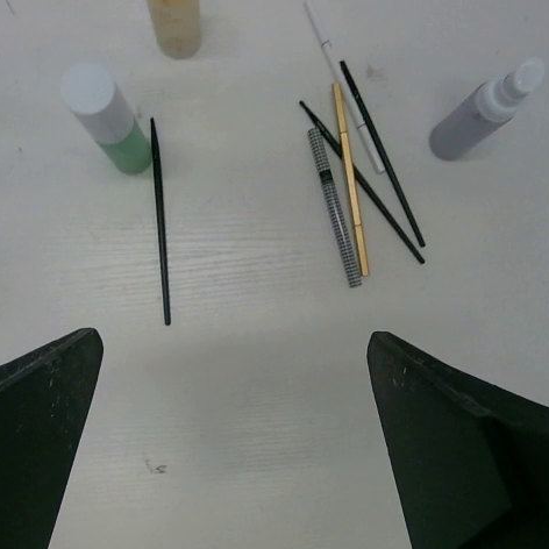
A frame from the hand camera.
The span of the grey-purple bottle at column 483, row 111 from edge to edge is 2.9cm.
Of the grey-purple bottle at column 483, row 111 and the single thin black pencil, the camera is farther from the single thin black pencil.
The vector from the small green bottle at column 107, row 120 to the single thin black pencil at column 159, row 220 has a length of 10.7cm.
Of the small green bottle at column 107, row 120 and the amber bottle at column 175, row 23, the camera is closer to the small green bottle.
